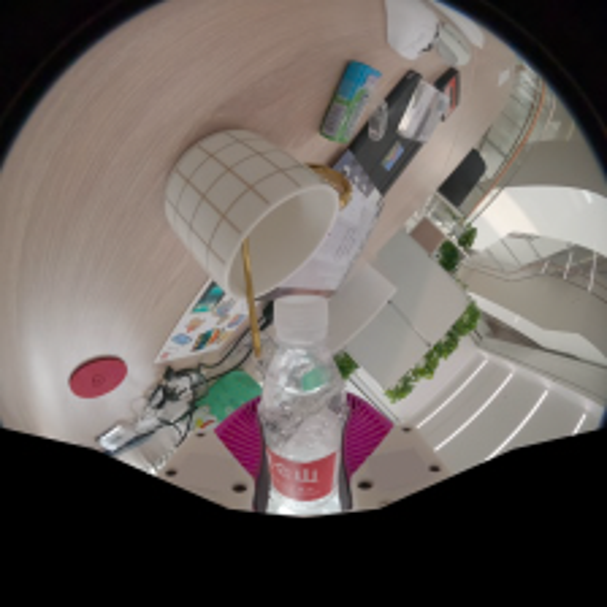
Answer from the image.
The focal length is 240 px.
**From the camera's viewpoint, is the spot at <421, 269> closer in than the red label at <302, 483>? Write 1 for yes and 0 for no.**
0

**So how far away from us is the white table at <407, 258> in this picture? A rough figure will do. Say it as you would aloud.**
two hundred fifty-three centimetres

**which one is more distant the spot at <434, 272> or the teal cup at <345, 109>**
the spot at <434, 272>

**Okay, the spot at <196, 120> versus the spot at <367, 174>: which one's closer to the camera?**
the spot at <196, 120>

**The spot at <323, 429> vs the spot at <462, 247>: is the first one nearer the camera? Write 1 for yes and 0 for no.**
1

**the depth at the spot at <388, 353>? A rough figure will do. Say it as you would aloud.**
two hundred fifty-four centimetres

